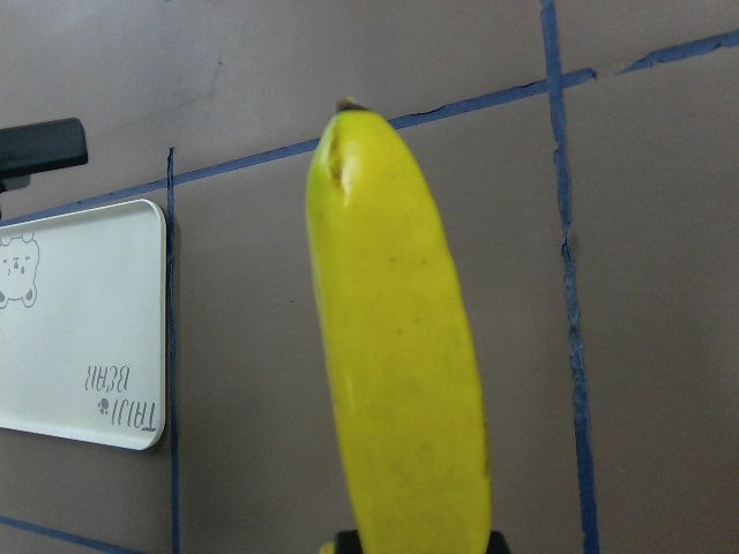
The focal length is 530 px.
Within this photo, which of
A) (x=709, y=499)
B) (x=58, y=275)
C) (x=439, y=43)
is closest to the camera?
(x=709, y=499)

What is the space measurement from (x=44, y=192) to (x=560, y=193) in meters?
0.648

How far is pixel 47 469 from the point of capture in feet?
2.148

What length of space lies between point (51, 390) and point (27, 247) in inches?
7.72

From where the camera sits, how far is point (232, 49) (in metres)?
0.540

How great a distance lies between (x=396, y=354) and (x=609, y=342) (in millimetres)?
274

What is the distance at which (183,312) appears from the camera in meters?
0.555

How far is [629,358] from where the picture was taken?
346 mm

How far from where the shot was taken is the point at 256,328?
504 mm

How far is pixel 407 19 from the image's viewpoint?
0.441 metres

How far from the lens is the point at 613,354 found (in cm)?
35.1

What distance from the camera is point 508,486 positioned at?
0.380 meters

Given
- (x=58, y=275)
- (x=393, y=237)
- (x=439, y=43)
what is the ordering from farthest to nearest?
(x=58, y=275), (x=439, y=43), (x=393, y=237)

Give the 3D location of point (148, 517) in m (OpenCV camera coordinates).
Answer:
(-0.234, 0.256, 0.561)

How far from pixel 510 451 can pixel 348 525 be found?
6.22 inches

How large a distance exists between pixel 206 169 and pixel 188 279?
0.116 meters

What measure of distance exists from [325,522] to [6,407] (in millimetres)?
511

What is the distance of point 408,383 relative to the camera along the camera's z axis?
0.125 meters

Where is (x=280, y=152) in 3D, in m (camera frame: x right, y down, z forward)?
(-0.085, -0.115, 0.501)

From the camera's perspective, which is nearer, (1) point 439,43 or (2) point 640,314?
(2) point 640,314

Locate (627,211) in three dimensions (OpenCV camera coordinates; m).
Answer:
(0.169, -0.042, 0.351)

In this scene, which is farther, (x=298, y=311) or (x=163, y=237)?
(x=163, y=237)

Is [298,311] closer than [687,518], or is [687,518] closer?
[687,518]
